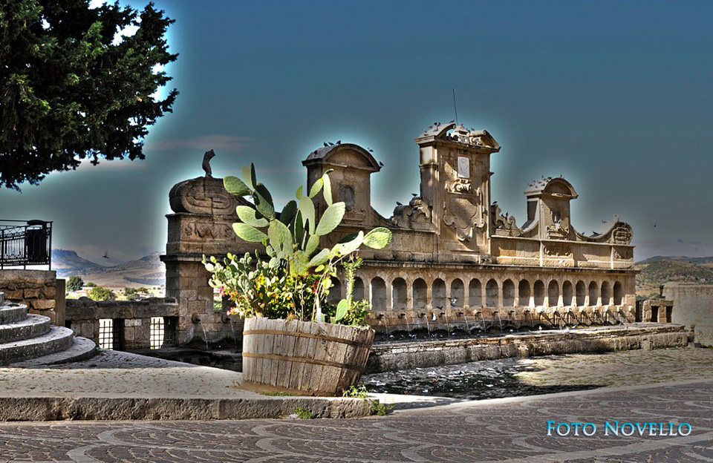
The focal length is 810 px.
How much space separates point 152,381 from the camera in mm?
9969

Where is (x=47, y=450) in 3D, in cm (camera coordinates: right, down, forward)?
(-223, 159, 588)

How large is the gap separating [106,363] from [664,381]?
12.2m

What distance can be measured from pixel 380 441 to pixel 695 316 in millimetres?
26052

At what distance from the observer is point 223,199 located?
19203 mm

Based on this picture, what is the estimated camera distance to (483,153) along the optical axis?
2617 centimetres

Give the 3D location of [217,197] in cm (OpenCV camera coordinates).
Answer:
(-326, -80, 1914)

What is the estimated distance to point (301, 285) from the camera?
1068 centimetres

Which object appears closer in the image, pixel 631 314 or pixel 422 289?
pixel 422 289

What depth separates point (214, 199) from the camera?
19094 mm

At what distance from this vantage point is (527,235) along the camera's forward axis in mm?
27641

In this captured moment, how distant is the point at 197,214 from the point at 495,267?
10.7 m

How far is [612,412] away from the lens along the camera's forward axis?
9.67m

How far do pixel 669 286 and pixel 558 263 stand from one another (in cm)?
577

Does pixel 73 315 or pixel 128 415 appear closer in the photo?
pixel 128 415

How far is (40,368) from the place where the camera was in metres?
10.7

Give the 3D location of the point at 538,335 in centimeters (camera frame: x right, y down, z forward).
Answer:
(541, 309, 2409)

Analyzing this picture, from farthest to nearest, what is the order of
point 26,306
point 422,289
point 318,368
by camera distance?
point 422,289 > point 26,306 > point 318,368

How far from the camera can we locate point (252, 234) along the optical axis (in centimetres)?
1171

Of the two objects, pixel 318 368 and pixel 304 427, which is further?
pixel 318 368

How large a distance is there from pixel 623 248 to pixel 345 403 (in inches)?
953

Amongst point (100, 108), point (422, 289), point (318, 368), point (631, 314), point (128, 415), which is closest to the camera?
point (128, 415)

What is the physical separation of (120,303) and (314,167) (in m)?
6.21
